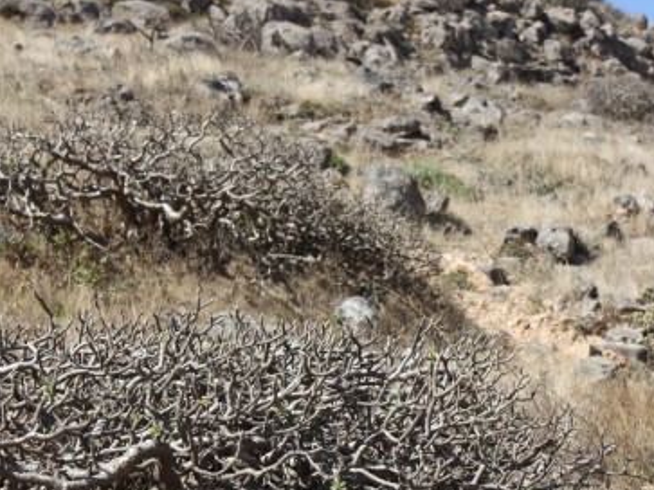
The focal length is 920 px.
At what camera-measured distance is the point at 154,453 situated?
106 inches

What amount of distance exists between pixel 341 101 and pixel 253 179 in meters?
7.20

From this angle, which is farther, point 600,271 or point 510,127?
point 510,127

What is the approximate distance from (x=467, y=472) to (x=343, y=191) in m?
6.31

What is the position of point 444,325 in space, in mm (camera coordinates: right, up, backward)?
(965, -666, -7576)

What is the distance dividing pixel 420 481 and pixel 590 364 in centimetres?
447

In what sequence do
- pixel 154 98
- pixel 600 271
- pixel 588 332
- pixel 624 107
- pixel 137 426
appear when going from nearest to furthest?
pixel 137 426 < pixel 588 332 < pixel 600 271 < pixel 154 98 < pixel 624 107

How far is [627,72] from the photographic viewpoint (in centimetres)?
2461

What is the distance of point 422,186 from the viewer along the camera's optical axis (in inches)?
451

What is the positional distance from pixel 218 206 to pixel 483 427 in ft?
13.4

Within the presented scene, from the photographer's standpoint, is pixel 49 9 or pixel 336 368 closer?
pixel 336 368

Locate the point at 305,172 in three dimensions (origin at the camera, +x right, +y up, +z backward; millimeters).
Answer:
(-188, 618, -7978)

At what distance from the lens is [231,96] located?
13053 millimetres

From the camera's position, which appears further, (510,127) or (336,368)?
(510,127)

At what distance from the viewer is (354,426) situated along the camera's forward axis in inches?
128

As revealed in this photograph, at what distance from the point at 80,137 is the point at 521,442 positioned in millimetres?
4826

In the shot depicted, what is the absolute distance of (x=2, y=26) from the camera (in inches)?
598

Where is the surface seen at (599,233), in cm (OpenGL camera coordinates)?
(326, 13, -1112)

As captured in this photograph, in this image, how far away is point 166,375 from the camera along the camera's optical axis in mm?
2898

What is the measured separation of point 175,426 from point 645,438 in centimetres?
395

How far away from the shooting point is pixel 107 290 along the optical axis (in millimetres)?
6465

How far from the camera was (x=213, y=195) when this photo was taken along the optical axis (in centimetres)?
723

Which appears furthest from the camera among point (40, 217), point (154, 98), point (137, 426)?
point (154, 98)
